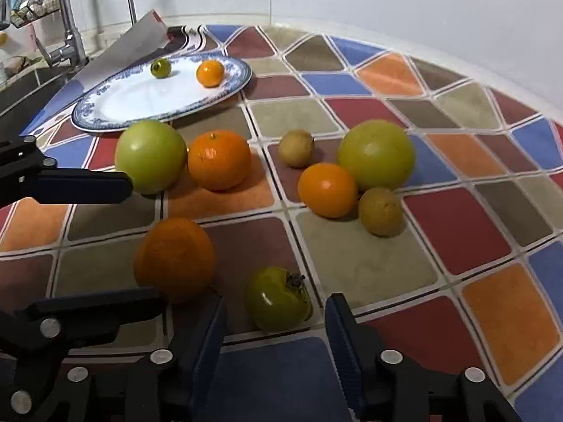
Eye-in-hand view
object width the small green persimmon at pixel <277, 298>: 0.03 m
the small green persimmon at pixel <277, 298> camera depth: 0.12 m
